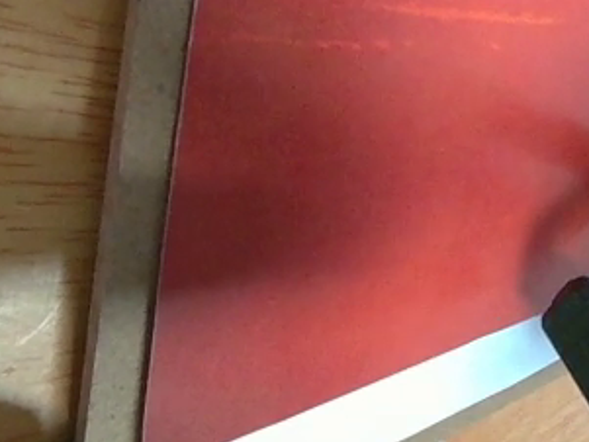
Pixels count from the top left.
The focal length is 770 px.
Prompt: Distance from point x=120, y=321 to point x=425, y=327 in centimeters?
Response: 7.0 centimeters or so.

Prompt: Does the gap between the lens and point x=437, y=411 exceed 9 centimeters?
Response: Yes

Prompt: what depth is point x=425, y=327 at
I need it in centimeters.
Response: Estimated at 14.7 centimeters.

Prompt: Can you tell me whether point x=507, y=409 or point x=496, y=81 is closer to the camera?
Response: The nearer one is point x=496, y=81.

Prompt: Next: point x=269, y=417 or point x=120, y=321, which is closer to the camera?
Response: Point x=120, y=321, by the look of it.

